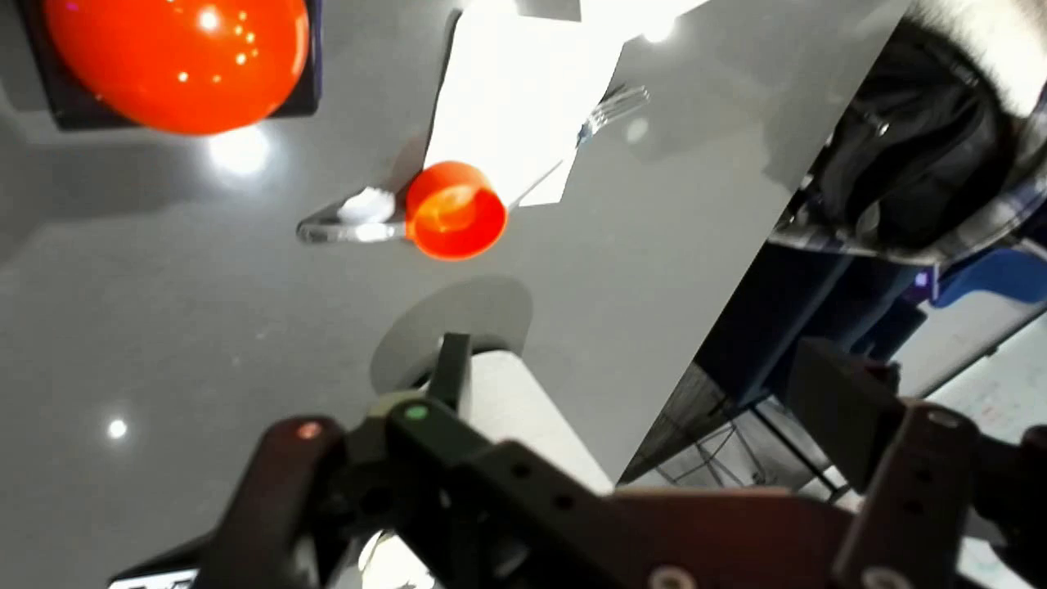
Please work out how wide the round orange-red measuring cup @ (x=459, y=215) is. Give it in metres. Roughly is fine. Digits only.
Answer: 0.07
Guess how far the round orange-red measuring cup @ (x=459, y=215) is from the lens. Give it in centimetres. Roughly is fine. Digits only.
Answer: 47
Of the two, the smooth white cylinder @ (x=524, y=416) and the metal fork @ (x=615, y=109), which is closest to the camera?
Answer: metal fork
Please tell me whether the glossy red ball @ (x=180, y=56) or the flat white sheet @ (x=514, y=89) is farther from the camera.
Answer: flat white sheet
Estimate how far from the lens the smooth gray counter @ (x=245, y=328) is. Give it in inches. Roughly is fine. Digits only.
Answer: 18
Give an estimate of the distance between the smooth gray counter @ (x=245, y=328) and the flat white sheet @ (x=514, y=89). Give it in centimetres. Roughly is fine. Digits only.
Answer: 27
